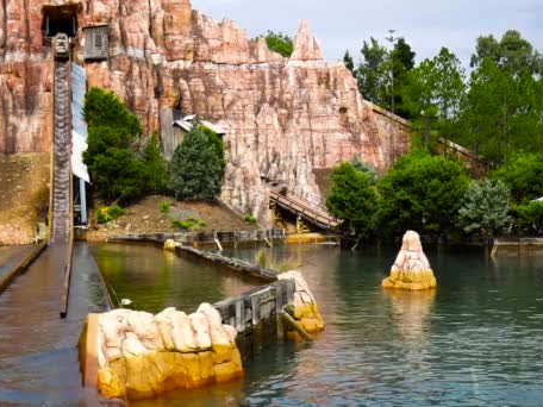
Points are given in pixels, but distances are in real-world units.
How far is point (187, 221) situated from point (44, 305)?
1863 inches

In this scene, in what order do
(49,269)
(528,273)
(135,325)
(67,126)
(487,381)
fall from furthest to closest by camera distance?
1. (67,126)
2. (528,273)
3. (49,269)
4. (487,381)
5. (135,325)

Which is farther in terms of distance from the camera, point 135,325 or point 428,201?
point 428,201

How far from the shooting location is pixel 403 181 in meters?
70.2

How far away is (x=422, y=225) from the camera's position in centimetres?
6972

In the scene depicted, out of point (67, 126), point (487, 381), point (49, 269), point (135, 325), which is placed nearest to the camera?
point (135, 325)

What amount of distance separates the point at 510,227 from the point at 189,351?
5268cm

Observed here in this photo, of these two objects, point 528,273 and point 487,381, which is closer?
point 487,381

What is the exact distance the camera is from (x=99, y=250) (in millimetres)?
55376

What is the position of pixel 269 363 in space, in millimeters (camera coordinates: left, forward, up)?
(48, 23234, -4326)

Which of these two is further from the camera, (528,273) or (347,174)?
(347,174)

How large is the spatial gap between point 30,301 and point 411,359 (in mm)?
12123

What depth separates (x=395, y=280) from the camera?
4017 cm

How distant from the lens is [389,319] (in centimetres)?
3126

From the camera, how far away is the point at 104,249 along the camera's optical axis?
56970 millimetres

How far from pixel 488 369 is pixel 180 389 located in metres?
8.93

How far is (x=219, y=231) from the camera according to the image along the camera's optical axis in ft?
241

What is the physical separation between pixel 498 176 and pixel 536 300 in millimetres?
44764

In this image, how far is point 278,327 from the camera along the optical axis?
88.3 feet

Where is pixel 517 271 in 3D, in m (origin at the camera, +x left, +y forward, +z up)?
(-13.99, 48.98, -3.90)

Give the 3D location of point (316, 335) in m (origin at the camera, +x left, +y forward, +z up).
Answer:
(-1.45, 27.91, -4.27)

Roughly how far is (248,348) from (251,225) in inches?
2176

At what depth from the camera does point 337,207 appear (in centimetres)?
7602
